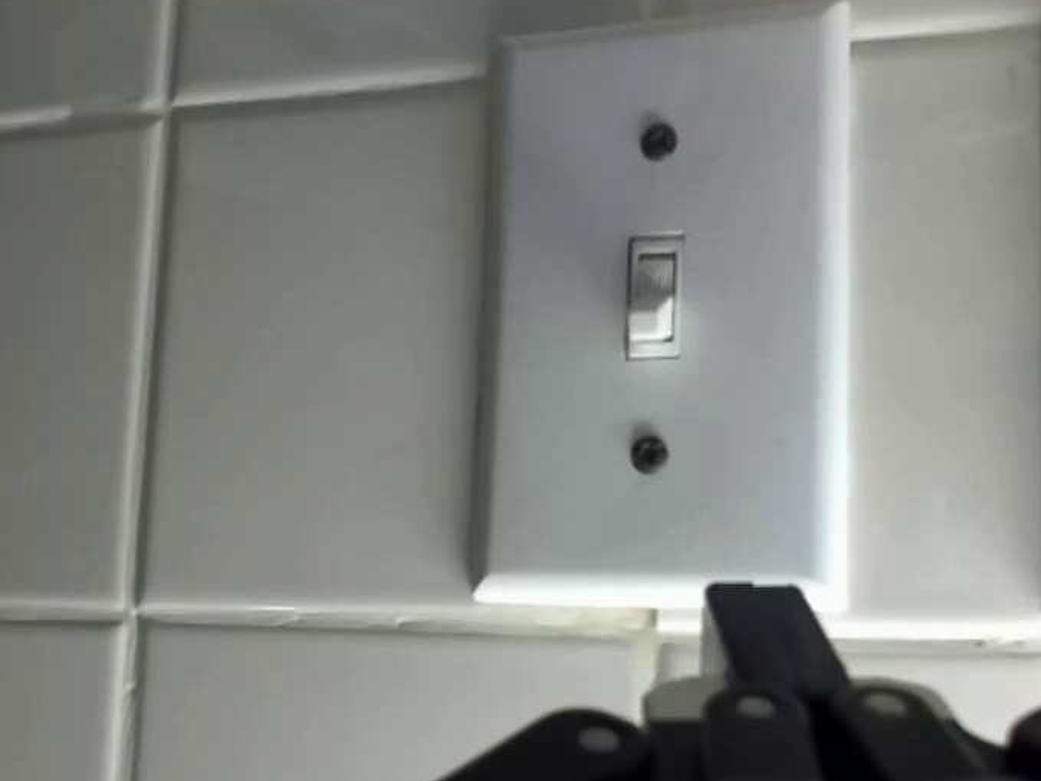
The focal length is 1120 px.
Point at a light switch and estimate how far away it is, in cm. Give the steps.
Pixel: (653, 298)
Endpoints: (651, 357), (656, 236)
Size in pixels = √((656 − 651)² + (357 − 236)²) = 121 px
Physical size ≈ 2.3 cm
Depth = focal length × physical size / size in pixels = 1120 × 2.3 / 121 = 21.3 cm
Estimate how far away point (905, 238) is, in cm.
20.4
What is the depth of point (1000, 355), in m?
0.197
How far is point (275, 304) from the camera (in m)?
0.235
